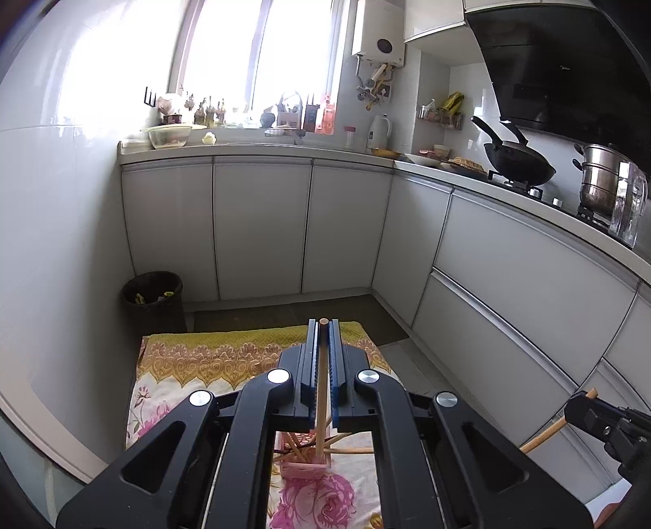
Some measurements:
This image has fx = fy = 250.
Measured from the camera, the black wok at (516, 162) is 25.6 inches away.
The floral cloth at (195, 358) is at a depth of 19.5 inches.
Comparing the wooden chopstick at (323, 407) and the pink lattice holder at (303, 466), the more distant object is the pink lattice holder.
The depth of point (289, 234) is 42.0 inches.
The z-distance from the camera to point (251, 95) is 49.1 inches.
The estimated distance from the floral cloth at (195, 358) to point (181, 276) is 23.4 inches.
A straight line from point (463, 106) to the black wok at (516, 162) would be 31.9 inches long.
